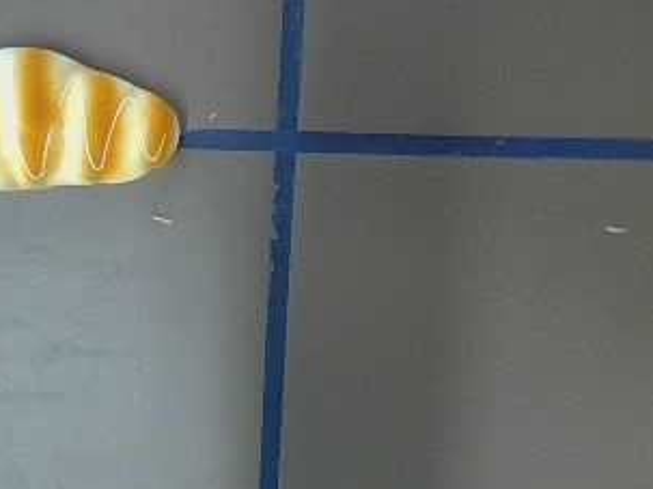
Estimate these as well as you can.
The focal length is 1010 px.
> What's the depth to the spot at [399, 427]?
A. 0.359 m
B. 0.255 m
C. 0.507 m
C. 0.507 m
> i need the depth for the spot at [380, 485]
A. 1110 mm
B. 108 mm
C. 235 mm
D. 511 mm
D. 511 mm
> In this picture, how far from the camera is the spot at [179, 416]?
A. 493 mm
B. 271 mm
A. 493 mm
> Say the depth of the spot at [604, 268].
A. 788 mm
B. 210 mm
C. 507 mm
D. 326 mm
C. 507 mm
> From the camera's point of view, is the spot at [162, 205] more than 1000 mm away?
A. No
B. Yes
A. No
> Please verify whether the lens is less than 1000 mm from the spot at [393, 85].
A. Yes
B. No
A. Yes
